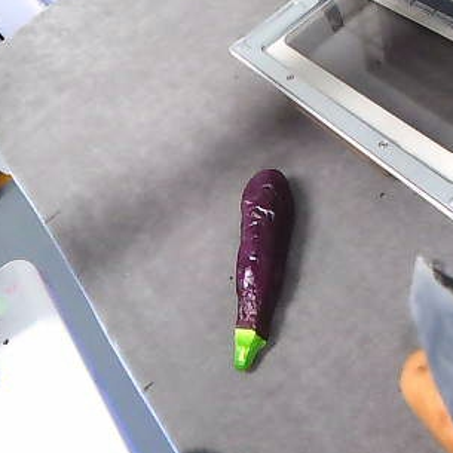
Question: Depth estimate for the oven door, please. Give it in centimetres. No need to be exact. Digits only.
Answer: 59

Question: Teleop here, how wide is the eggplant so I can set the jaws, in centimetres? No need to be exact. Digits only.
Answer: 4

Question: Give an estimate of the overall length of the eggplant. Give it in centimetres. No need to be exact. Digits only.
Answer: 16

